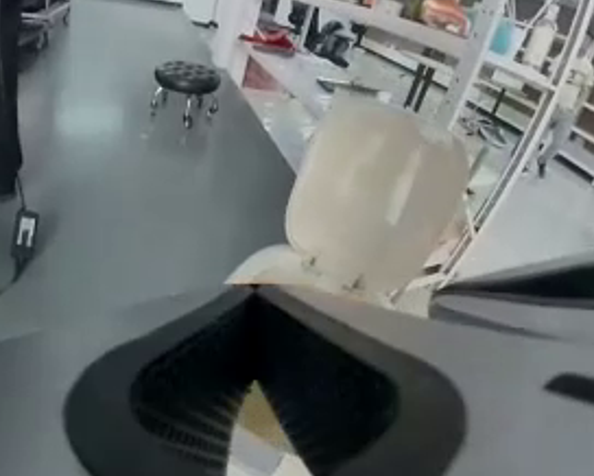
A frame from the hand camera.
Input: The spot at pixel (x=274, y=84) closer than 1 m to the lens? Answer yes or no.
Output: no
Input: What's the camera depth reading for the spot at pixel (x=529, y=184)? Use a full sentence.
Output: Seen from the camera, the spot at pixel (x=529, y=184) lies at a depth of 3.31 m.
Input: Which one's further back, the spot at pixel (x=60, y=60) or the spot at pixel (x=92, y=121)? Use a full sentence.
Output: Between the spot at pixel (x=60, y=60) and the spot at pixel (x=92, y=121), the greater distance from the camera belongs to the spot at pixel (x=60, y=60).
Input: I wonder if the spot at pixel (x=234, y=44) is further away from the camera than the spot at pixel (x=38, y=84). Answer yes or no.
Output: yes
Input: distance camera the spot at pixel (x=236, y=206)
Use a full sentence.
Output: The distance between the lens and the spot at pixel (x=236, y=206) is 1.14 m.
Input: Q: distance between the spot at pixel (x=274, y=84) and the spot at pixel (x=236, y=206)? Use a full sentence.
Output: The distance from the spot at pixel (x=274, y=84) to the spot at pixel (x=236, y=206) is 1.75 m.
